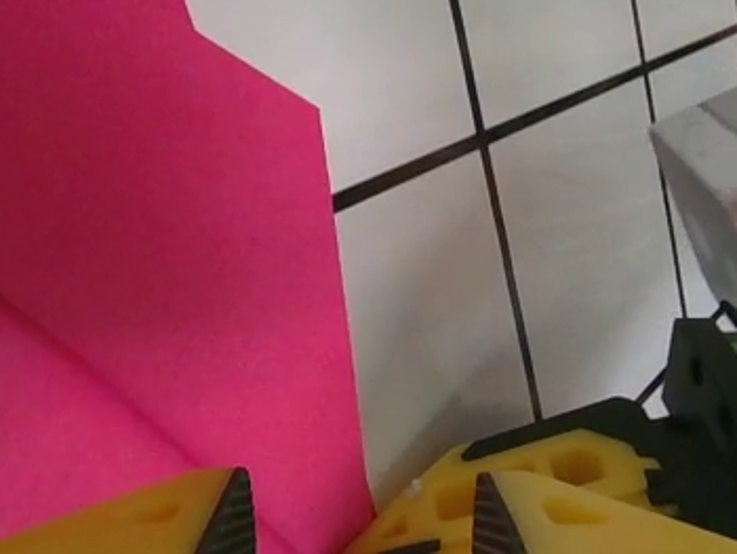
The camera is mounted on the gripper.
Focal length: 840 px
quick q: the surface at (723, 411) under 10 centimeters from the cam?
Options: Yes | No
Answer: No
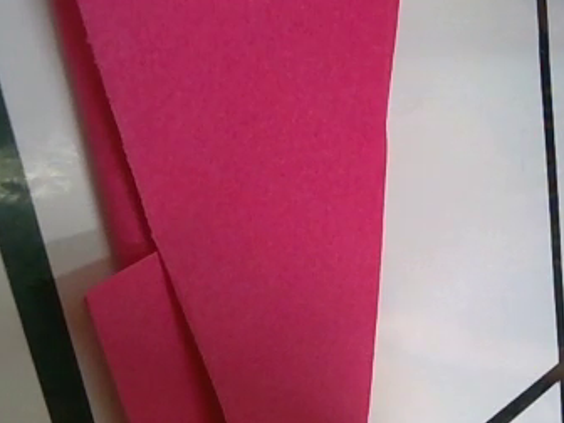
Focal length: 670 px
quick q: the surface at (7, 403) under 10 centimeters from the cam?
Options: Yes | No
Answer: Yes
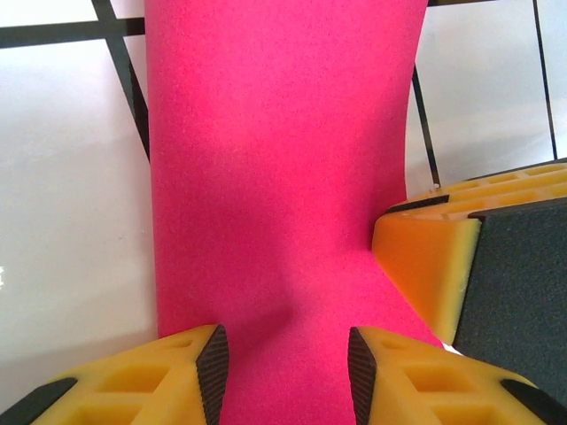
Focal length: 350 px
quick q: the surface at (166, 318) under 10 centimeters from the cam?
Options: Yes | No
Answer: Yes
